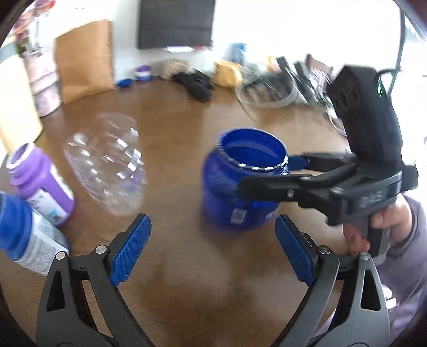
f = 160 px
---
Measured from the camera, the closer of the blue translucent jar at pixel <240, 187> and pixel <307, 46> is the blue translucent jar at pixel <240, 187>.
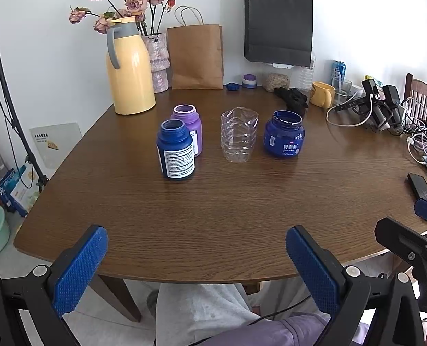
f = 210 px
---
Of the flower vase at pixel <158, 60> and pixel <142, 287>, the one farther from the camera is pixel <142, 287>.
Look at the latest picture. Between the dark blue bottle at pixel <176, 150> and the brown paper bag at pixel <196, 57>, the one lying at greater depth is the brown paper bag.
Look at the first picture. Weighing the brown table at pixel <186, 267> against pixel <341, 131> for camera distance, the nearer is the brown table at pixel <186, 267>.
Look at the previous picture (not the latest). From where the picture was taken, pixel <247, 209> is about 5 in away.
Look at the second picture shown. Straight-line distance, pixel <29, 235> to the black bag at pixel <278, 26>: 36 in.
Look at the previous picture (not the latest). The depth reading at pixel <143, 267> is 5 in.
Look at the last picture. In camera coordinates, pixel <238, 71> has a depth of 32 in.
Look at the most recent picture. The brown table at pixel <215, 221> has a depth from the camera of 12 in.
